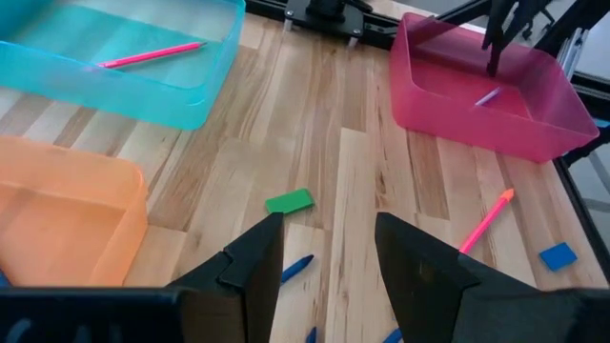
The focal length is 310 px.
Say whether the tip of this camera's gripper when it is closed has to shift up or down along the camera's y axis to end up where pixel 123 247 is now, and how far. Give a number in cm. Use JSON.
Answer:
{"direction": "down", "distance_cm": 3.4}

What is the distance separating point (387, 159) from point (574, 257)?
23.1 centimetres

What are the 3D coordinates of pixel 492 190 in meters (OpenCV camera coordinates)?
(0.232, 0.020, 0.385)

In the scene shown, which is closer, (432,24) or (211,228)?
(211,228)

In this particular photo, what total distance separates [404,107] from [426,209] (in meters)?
0.13

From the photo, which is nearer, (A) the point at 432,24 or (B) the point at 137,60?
(B) the point at 137,60

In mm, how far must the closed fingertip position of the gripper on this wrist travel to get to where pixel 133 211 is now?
177

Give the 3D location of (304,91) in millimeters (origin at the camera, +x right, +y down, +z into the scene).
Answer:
(-3, -111, 414)

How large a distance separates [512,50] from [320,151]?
379 mm

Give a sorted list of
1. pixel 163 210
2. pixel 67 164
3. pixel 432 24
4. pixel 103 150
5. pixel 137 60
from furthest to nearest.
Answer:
pixel 432 24 → pixel 137 60 → pixel 103 150 → pixel 163 210 → pixel 67 164

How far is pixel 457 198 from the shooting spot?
365 millimetres

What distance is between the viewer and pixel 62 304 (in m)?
0.03

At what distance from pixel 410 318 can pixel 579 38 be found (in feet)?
1.94

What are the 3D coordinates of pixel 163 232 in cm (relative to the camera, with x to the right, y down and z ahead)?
(-12.6, 5.1, 26.9)

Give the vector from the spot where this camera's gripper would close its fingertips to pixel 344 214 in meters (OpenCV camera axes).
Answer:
(0.029, 0.023, 0.210)

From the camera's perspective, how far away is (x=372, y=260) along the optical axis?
297 mm

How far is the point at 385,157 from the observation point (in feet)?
1.24

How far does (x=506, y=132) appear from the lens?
1.296ft

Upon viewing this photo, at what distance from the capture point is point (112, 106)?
32.0cm

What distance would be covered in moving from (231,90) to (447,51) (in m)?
0.36

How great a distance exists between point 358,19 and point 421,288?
0.51 metres

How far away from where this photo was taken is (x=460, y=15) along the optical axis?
0.46 m

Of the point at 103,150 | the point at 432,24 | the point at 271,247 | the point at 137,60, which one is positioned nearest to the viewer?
the point at 271,247

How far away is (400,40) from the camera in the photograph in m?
0.45

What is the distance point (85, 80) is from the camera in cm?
29.5

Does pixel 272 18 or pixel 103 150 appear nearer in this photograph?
pixel 103 150

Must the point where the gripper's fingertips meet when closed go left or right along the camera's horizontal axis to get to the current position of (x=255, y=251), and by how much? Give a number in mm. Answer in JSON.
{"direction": "left", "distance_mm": 22}
